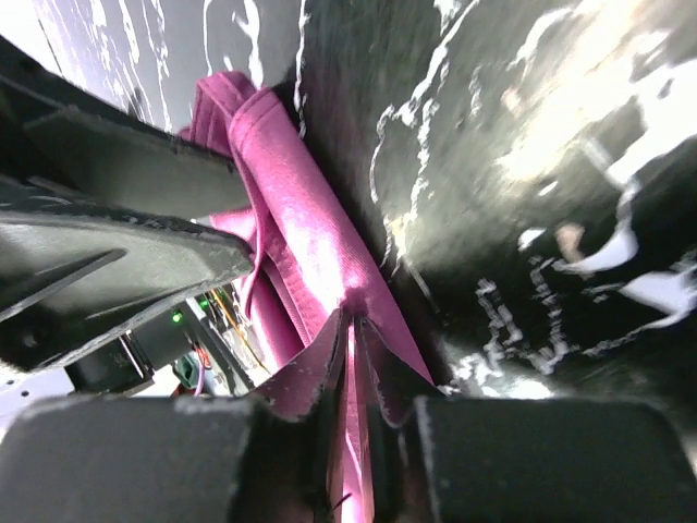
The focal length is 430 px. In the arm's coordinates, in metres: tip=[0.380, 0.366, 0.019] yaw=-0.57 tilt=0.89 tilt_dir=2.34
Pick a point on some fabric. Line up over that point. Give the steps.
Fabric: at (316, 267)
Going straight down, the gripper lands at: (368, 308)
Offset right in the picture ≈ -0.010 m
Offset up in the picture ≈ 0.021 m
Picture right, in the arm's axes = (cos(yaw), sin(yaw)) = (cos(-0.57), sin(-0.57)) = (0.842, -0.540)
Picture up, in the arm's axes = (-sin(yaw), cos(yaw)) = (0.540, 0.842)
Move = offset right × picture right + offset up × picture up = -0.010 × (0.842, -0.540) + 0.021 × (0.540, 0.842) = (0.003, 0.023) m
Target = tip + move = (0.380, 0.366) + (0.003, 0.023) = (0.383, 0.389) m
Length of the move = √(0.003² + 0.023²) = 0.023 m
Already lined up (within 0.02 m)? 0.023 ≥ 0.02, so no
